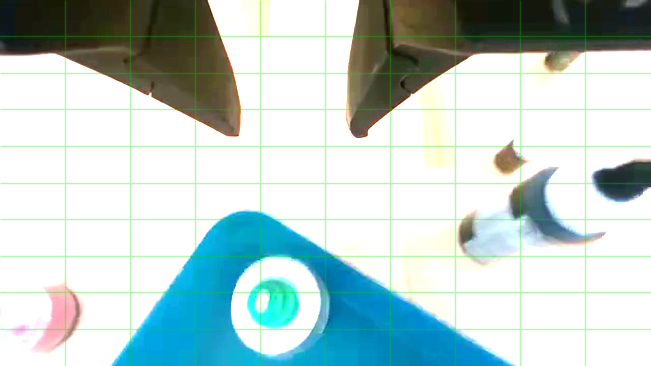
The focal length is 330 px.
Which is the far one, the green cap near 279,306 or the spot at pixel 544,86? The spot at pixel 544,86.
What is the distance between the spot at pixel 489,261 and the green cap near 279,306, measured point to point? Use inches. 5.8 inches.
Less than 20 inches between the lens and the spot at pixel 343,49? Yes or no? Yes.
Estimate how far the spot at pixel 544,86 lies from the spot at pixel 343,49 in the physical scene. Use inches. 6.2 inches.
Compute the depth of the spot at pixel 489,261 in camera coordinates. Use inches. 7.7 inches.
